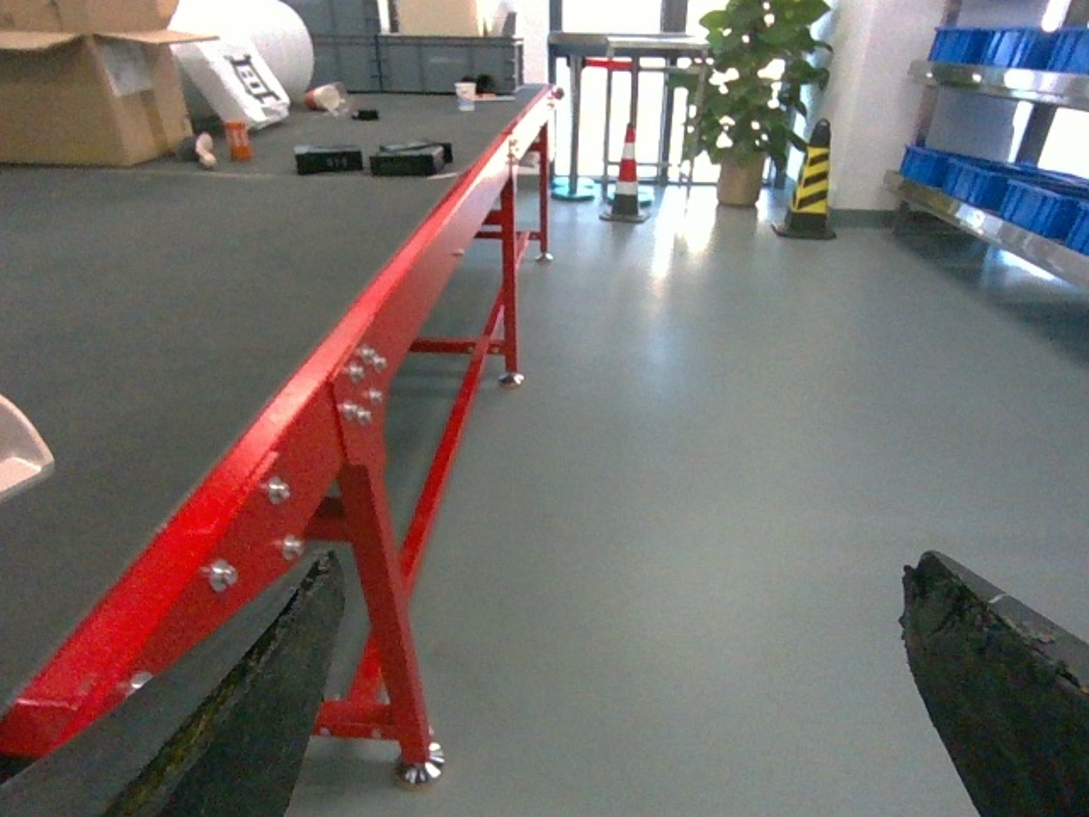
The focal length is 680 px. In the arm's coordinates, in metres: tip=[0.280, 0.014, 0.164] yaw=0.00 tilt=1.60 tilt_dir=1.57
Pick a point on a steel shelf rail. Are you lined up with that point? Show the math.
Steel shelf rail: at (235, 535)
Where the gripper would land if lowered vertically: below the image
Gap right in the image ≈ -0.227 m
Gap up in the image ≈ 0.280 m
Image right, in the arm's axes = (cos(yaw), sin(yaw)) = (cos(0.00), sin(0.00)) = (1.000, 0.000)
Image up, in the arm's axes = (-sin(yaw), cos(yaw)) = (0.000, 1.000)
Move = gap right * image right + gap up * image up = -0.227 * (1.000, 0.000) + 0.280 * (0.000, 1.000) = (-0.227, 0.280) m
New position = tip + move = (0.280, 0.014) + (-0.227, 0.280) = (0.053, 0.294) m
Distance to move = sqrt((-0.227)^2 + 0.280^2) = 0.360 m
Lined up (within 0.02 m)? 0.360 >= 0.02, so no
